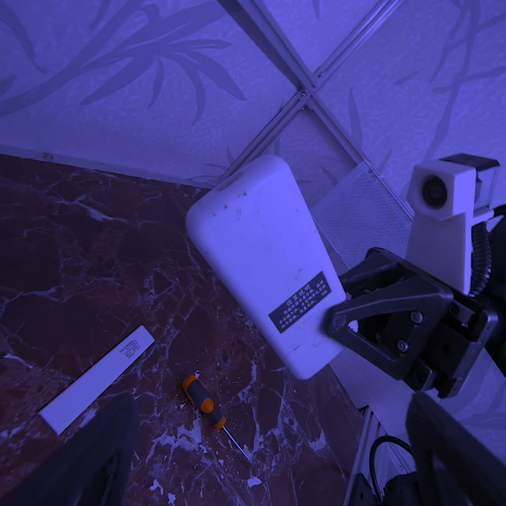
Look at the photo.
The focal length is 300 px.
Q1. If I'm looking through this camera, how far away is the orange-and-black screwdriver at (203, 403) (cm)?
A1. Measured from the camera, the orange-and-black screwdriver at (203, 403) is 41.3 cm away.

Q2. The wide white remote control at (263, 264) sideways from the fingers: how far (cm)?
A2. The off-center distance of the wide white remote control at (263, 264) from the gripper centerline is 0.3 cm to the left.

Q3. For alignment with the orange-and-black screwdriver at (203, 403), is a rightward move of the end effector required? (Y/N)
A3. N

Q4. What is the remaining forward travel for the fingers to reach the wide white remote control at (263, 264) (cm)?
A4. Projected onto the approach axis, the distance from the fingertips to the wide white remote control at (263, 264) comes to 6.4 cm.

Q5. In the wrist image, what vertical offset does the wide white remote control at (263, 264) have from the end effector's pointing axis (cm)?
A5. To bring the jaws onto the wide white remote control at (263, 264) vertically in the wrist view, the gripper should travel 1.2 cm up.

